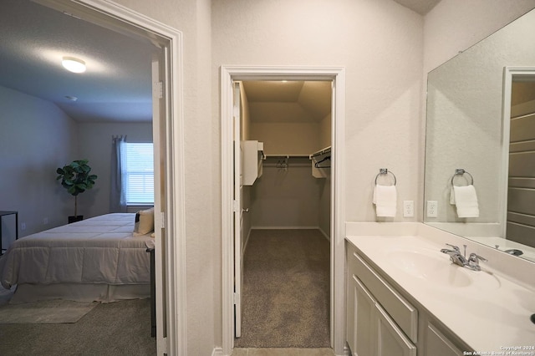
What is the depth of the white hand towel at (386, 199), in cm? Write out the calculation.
Edges: (385, 185), (385, 217)
Physical size ≈ 23.6 cm
Size in pixels = 217 - 185 = 32 px
Focal length ≈ 200 px
Depth = focal length · physical size / size in pixels = 200 · 23.6 / 32 = 147.5 cm
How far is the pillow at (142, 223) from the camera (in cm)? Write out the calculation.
Edges: (144, 209), (143, 234)
Physical size ≈ 29.1 cm
Size in pixels = √((144 - 143)² + (234 - 209)²) = 25 px
Depth = focal length · physical size / size in pixels = 200 · 29.1 / 25 = 232.8 cm
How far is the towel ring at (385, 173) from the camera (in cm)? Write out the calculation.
Edges: (374, 178), (396, 178)
Physical size ≈ 16.5 cm
Size in pixels = 396 - 374 = 22 px
Depth = focal length · physical size / size in pixels = 200 · 16.5 / 22 = 150.0 cm
